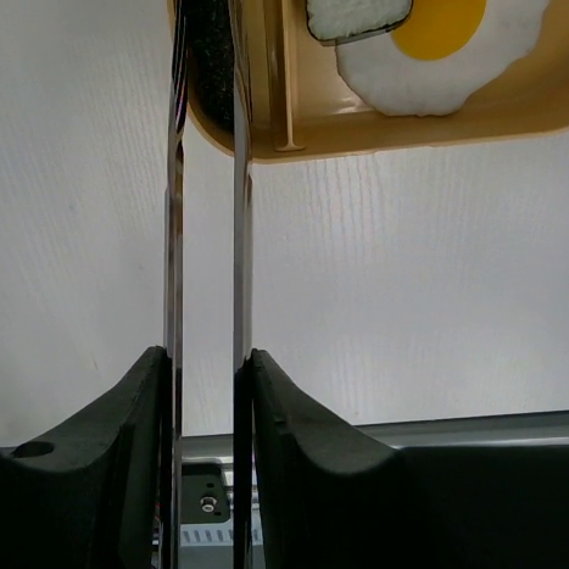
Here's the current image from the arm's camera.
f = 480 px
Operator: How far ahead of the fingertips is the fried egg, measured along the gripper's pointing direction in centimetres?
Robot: Approx. 13.8 cm.
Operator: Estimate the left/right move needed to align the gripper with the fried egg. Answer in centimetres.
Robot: About 9.6 cm to the right, I think.
